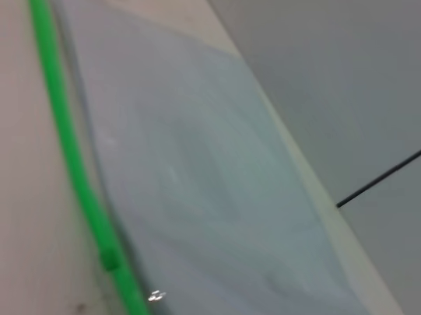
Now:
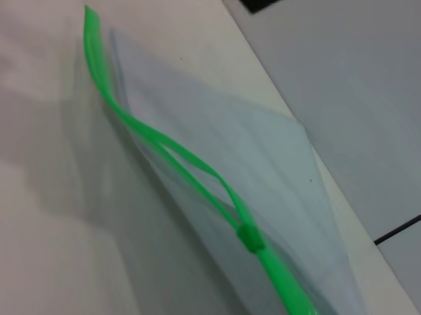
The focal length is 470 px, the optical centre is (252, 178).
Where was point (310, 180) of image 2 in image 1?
[281, 146]
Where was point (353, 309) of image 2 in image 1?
[318, 256]
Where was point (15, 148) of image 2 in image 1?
[19, 82]
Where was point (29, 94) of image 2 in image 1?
[31, 38]
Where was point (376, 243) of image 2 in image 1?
[338, 205]
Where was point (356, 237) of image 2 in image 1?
[321, 199]
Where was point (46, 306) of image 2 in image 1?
[52, 217]
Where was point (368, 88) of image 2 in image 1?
[334, 64]
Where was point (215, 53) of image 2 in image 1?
[194, 26]
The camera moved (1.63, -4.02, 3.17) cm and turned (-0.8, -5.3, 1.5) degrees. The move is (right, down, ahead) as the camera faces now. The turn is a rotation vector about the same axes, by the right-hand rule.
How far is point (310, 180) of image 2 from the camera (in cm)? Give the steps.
Same point in image 1: (281, 146)
Lens distortion: small
Without the rotation = (281, 146) rotated by (0.8, 5.3, -1.5) degrees = (324, 138)
Shift in y = 138 - 180 = -42 px
Pixels from centre = 138 - 178 = -40 px
Depth = (focal length * move down - pixels from centre * move ahead) / shift = (470 * (-4.02) - (-40) * 3.17) / (-42) = (-1889.4 - (-126.8)) / (-42) = -1762.6 / (-42) = 42.0 cm
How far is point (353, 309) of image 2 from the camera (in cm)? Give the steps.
Same point in image 1: (318, 256)
Lens distortion: small
Without the rotation = (318, 256) rotated by (0.8, 5.3, -1.5) degrees = (365, 248)
Shift in y = 248 - 309 = -61 px
Pixels from centre = 248 - 178 = 70 px
Depth = (focal length * move down - pixels from centre * move ahead) / shift = (470 * (-4.02) - 70 * 3.17) / (-61) = (-1889.4 - 221.9) / (-61) = -2111.3 / (-61) = 34.6 cm
